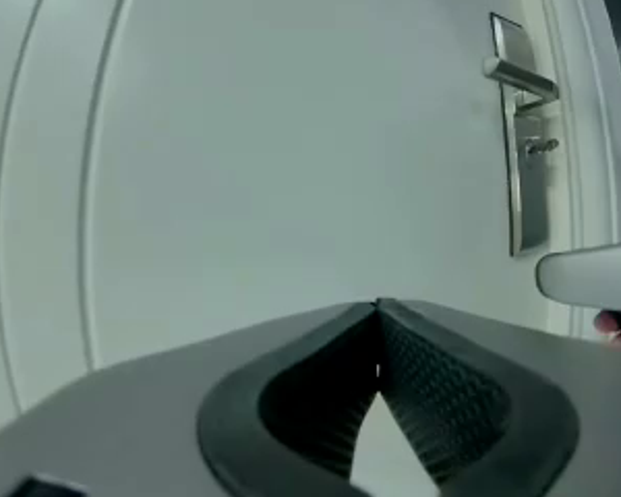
Input: which one closer to camera, the spot at pixel (446, 415) or the spot at pixel (239, 143)?
Output: spot at pixel (446, 415)
Input: Distance of the spot at pixel (396, 268) from the lens in cm? Number only.
Output: 29.7
Input: How far into the scene is the spot at pixel (578, 191), counting from the camera in cm? Number only.
Output: 32.3
Input: Estimate the camera's range to the spot at pixel (100, 5). Use cm. Number only.
Output: 19.5
Input: is the spot at pixel (174, 284) closer than 40 cm to the camera
True or false?
Output: True
Input: Give me the depth of the spot at pixel (344, 245). Use cm. Number only.
Output: 28.1
